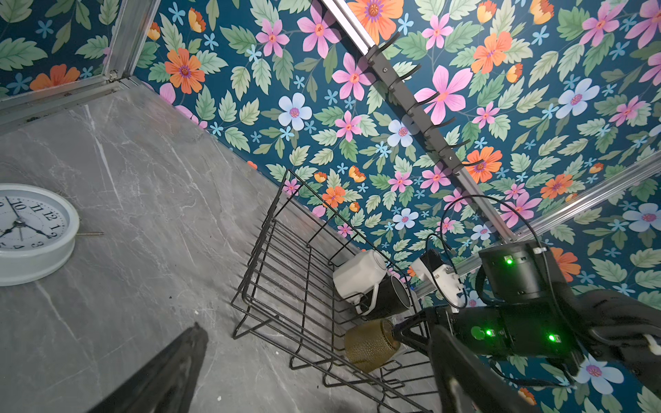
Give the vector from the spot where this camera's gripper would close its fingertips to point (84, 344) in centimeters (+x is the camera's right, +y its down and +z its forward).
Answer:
(-23.6, 7.8, 14.0)

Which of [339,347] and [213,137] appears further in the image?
[213,137]

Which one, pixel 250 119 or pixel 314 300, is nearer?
pixel 314 300

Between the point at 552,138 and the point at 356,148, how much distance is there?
0.545 meters

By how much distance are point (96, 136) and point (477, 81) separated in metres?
0.793

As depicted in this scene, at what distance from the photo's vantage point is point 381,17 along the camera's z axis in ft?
1.617

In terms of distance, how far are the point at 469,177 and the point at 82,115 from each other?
2.913 feet

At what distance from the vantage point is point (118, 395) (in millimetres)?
62

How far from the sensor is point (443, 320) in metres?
0.330

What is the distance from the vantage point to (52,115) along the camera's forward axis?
344 mm

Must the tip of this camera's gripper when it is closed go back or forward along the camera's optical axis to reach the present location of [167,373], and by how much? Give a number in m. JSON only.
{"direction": "back", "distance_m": 0.022}

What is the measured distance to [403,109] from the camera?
0.605m

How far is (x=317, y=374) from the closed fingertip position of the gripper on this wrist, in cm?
38.6

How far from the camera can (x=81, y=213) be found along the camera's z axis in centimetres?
29.8

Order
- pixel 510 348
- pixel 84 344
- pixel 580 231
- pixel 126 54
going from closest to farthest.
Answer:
pixel 84 344 → pixel 510 348 → pixel 126 54 → pixel 580 231

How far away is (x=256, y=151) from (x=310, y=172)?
16.4 cm

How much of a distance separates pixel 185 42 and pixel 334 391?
737 mm

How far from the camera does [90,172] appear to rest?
0.334 meters

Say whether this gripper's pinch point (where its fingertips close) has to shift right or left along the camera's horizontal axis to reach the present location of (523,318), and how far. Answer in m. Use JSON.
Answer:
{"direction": "right", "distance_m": 0.248}

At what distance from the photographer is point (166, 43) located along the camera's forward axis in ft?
1.689

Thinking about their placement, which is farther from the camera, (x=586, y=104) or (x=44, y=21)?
(x=586, y=104)

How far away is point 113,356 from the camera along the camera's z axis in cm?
24.5

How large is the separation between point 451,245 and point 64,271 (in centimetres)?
102.0

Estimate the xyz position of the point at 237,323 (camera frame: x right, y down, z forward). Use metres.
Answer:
(-0.124, 0.166, 0.361)

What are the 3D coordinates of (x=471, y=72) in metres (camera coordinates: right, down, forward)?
(0.370, -0.307, 0.551)

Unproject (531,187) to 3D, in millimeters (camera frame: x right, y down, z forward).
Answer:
(683, -66, 735)

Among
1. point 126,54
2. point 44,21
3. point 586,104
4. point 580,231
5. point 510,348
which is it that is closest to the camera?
point 510,348
